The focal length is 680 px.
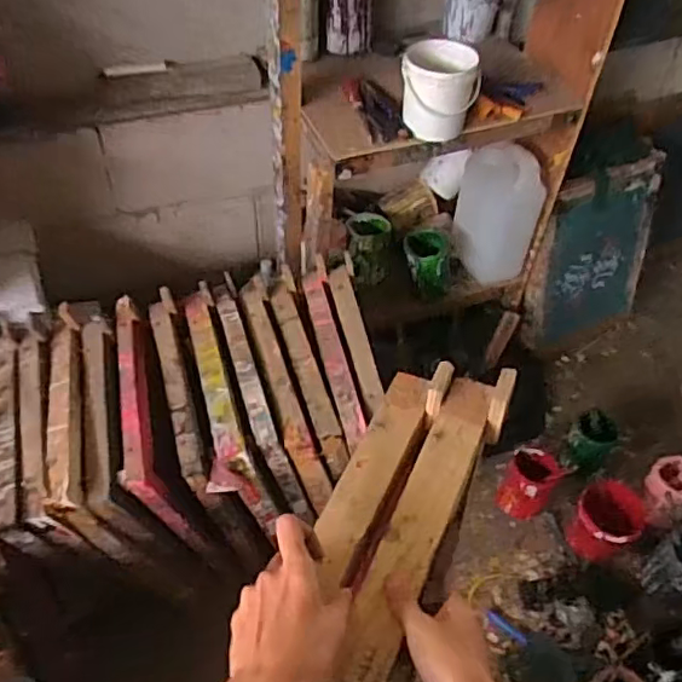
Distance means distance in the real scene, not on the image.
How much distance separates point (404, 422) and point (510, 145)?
3.107 feet

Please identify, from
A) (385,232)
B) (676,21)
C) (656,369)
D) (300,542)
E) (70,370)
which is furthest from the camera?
(676,21)

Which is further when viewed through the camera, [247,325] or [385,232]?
[385,232]

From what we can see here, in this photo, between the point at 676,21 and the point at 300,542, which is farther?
the point at 676,21

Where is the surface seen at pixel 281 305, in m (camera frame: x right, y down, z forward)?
(-0.107, -0.064, 1.213)

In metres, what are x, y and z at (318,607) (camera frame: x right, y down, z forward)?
(-0.015, 0.175, 0.439)

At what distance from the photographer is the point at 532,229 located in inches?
57.31

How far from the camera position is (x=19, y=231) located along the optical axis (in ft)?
4.462

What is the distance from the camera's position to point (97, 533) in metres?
1.026

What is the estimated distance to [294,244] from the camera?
139.4 centimetres

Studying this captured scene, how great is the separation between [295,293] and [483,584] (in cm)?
67.9

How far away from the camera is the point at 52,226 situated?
1.416 metres

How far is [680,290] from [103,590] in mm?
1758

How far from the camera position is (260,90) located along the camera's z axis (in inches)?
53.89

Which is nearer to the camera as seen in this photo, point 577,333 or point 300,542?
point 300,542

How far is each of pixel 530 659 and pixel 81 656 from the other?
80.5 cm

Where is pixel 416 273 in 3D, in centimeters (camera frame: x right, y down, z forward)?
(16.0, -14.2, 144.3)

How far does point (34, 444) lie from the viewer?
3.280 ft

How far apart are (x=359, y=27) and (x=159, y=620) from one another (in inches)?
45.96

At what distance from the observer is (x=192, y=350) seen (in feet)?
3.850

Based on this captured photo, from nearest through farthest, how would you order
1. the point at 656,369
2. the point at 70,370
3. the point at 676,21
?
the point at 70,370, the point at 656,369, the point at 676,21

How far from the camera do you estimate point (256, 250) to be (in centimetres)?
157.8

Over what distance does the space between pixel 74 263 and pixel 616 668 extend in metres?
1.310
